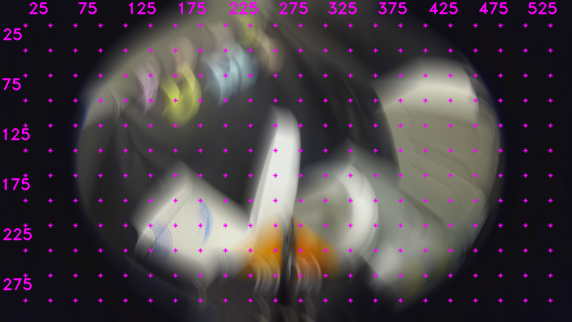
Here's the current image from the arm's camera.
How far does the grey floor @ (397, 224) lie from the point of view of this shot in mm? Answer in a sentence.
That's 450 mm.
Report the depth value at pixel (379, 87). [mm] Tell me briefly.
Maybe 661 mm.
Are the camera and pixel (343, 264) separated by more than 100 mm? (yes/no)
No.
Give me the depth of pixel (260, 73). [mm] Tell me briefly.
845 mm.
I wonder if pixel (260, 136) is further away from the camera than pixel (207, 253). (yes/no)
Yes.
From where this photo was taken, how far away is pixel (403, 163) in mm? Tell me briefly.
Somewhere near 368 mm.
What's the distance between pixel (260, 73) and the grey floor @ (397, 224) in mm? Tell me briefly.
roughly 1312 mm
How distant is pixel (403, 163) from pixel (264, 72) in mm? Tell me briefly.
Just about 1072 mm.
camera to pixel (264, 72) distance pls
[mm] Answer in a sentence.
The depth is 850 mm.
